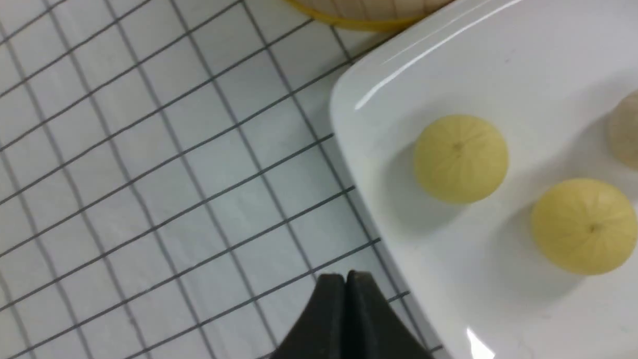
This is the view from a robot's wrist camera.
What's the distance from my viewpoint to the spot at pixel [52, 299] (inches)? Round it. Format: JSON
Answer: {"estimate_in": 15}
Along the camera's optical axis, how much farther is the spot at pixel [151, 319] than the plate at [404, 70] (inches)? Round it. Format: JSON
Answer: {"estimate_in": 2}
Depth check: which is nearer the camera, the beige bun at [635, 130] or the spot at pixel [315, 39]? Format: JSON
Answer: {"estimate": "beige bun at [635, 130]"}
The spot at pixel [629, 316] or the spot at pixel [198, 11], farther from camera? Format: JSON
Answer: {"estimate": "spot at pixel [198, 11]"}
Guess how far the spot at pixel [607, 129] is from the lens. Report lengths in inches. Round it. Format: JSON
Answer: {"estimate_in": 11}
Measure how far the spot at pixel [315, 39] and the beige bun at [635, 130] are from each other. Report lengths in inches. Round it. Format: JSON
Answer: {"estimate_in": 8}
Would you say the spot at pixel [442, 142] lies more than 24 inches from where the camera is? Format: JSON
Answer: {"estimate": false}
